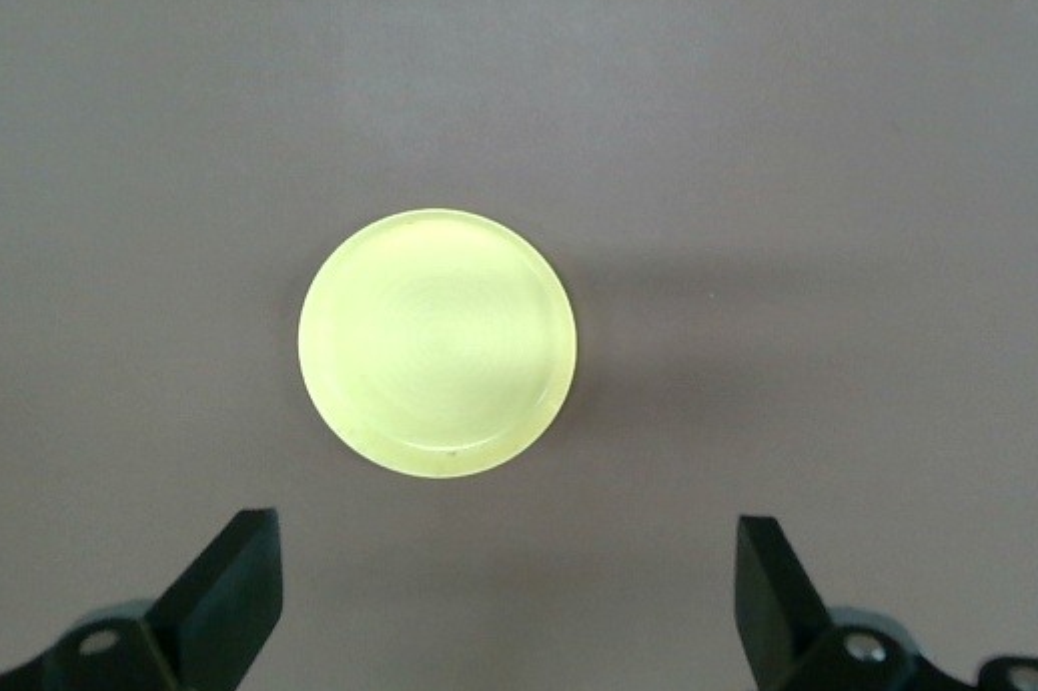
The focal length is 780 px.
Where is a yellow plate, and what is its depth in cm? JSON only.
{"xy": [437, 345], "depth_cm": 53.5}
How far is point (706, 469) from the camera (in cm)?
55.5
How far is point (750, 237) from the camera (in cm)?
53.3
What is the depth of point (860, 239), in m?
0.535
